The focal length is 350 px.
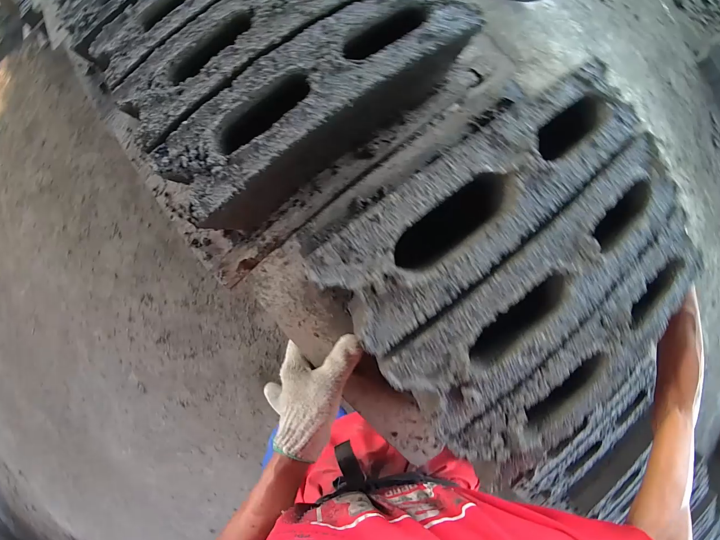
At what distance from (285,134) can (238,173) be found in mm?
42

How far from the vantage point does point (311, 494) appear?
41.4cm

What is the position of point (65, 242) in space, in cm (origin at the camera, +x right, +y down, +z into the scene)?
(-145.6, -11.7, 125.0)

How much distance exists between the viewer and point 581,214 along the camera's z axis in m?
0.20

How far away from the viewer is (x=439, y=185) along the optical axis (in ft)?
0.65

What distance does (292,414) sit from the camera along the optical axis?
1.045 ft

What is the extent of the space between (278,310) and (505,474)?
0.26m

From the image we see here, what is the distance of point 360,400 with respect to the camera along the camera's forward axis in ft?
1.18

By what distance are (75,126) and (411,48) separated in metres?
2.00

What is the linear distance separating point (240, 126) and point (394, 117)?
199mm

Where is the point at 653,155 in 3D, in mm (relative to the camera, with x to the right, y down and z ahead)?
(242, -94, 199)

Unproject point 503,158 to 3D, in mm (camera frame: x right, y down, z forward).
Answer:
(90, -70, 198)

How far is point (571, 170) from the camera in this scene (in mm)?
200

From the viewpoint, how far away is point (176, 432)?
4.275ft

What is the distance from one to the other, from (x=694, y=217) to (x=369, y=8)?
1948 millimetres

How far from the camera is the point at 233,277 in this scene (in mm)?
384

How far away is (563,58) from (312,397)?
5.376ft

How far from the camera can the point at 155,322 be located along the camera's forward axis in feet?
4.23
